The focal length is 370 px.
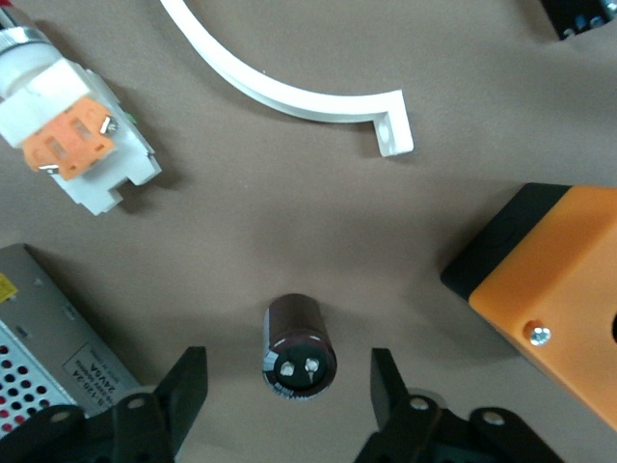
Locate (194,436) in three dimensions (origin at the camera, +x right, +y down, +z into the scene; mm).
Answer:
(-63, 108, 199)

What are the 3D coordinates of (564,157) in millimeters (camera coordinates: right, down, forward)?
(130, -40, 191)

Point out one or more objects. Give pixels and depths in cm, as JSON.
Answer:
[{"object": "capacitor", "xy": [300, 350], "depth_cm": 14.7}]

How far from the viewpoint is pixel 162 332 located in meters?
0.185

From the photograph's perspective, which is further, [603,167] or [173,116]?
[603,167]

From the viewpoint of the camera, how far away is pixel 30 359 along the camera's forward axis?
0.142 m

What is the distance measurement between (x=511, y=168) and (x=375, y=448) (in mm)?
158

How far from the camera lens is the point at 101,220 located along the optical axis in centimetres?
17.1

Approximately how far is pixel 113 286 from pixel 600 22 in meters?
0.249

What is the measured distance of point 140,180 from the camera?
0.498ft

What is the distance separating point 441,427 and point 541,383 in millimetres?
152

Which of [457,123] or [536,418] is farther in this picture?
[536,418]

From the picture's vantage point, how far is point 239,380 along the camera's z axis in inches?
7.71

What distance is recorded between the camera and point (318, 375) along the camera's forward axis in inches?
5.89

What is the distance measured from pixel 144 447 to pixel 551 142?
214 mm

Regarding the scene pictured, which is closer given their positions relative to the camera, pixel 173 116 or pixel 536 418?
pixel 173 116

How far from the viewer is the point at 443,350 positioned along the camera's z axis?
206 millimetres

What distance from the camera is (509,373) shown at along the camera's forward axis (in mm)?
214
